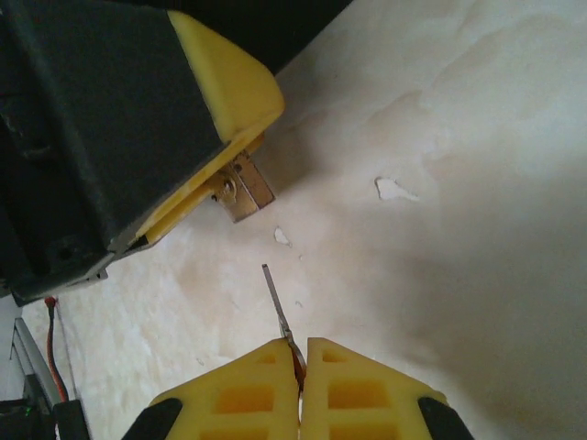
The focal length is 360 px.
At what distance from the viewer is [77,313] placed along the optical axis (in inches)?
13.98

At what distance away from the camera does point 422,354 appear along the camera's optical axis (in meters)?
0.10

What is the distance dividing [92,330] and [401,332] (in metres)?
0.30

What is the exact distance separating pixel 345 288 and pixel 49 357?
0.37m

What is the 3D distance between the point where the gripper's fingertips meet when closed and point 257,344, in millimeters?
63

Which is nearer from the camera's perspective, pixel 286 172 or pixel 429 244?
pixel 429 244

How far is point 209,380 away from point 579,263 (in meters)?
0.08

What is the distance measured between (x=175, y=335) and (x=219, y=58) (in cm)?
15.8

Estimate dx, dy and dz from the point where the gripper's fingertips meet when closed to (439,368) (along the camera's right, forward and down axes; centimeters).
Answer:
(3.9, 0.3, 0.4)

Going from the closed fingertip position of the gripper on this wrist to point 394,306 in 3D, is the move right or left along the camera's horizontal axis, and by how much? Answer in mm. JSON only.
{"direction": "right", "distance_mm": 30}

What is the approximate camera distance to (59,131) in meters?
0.09

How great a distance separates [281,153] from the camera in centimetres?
15.3

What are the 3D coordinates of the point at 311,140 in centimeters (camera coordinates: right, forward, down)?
(0.7, 14.0, -3.2)

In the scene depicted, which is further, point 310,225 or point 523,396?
point 310,225

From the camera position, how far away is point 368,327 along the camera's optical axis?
0.11 meters

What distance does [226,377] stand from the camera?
0.07 meters

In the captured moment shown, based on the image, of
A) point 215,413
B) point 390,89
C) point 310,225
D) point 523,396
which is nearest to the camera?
point 215,413

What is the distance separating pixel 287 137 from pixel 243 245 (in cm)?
5.3

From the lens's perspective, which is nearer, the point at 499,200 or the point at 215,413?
the point at 215,413

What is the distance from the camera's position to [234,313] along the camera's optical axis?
166mm

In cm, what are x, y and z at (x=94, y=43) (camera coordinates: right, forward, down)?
(-4.9, 8.7, -4.4)

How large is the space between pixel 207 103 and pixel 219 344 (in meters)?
0.12

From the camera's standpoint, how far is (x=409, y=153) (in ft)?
0.36

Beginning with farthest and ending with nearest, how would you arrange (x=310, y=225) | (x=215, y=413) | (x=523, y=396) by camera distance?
(x=310, y=225)
(x=523, y=396)
(x=215, y=413)

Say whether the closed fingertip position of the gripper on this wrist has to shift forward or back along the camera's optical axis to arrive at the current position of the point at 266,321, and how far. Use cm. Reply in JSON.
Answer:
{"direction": "forward", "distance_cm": 5.6}

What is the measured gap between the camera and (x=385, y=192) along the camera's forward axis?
0.11 metres

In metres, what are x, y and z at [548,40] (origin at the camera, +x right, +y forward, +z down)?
(0.061, 0.085, -0.044)
